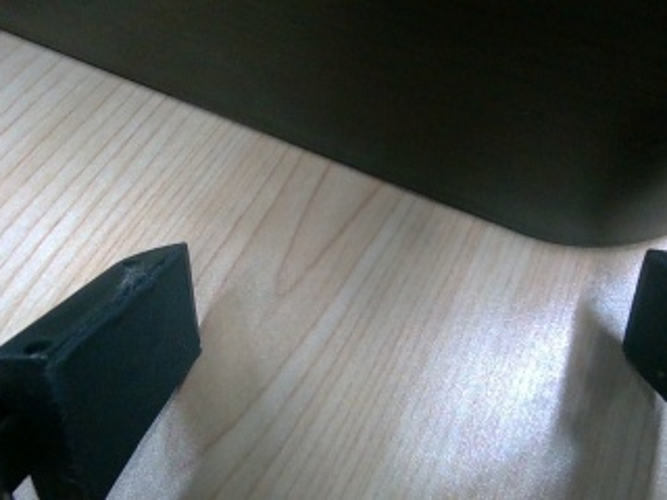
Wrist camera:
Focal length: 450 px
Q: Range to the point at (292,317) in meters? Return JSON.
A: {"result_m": 0.099}
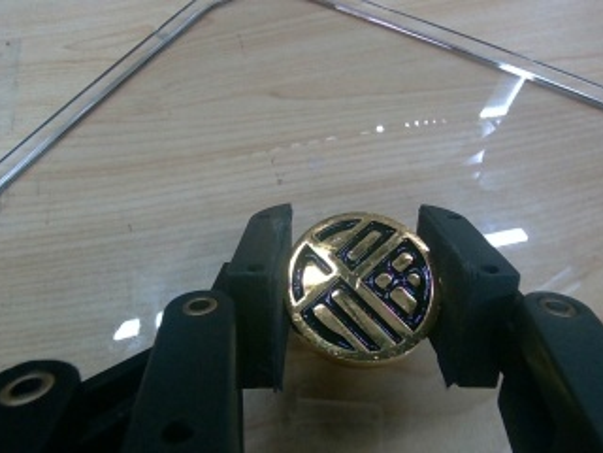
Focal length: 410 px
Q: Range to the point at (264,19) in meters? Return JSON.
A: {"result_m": 0.181}
